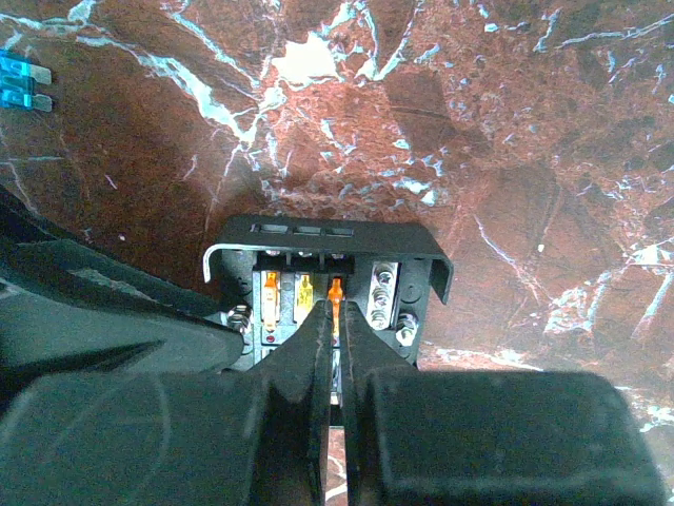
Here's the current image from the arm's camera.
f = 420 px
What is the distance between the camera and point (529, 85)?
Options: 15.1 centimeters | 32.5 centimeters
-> 15.1 centimeters
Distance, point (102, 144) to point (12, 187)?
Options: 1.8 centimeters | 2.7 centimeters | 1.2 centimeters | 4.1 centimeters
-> 4.1 centimeters
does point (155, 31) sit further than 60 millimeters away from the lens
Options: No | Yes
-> Yes
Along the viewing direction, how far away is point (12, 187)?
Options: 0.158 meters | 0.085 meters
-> 0.158 meters
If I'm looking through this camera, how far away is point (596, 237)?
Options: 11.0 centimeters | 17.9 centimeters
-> 17.9 centimeters
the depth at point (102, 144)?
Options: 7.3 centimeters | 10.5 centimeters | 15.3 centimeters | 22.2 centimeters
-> 15.3 centimeters
